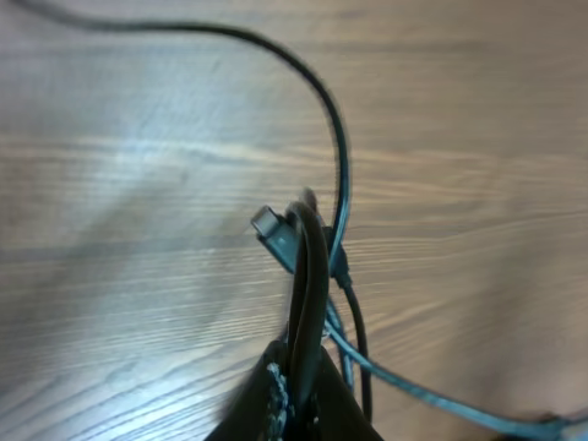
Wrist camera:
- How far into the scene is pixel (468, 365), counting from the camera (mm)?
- 474 millimetres
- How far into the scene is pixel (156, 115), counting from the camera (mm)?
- 289 millimetres
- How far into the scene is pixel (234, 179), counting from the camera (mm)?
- 320 millimetres
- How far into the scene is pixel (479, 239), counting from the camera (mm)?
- 456 millimetres
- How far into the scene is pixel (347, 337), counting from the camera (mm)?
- 388 millimetres
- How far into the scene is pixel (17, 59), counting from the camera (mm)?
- 250 millimetres
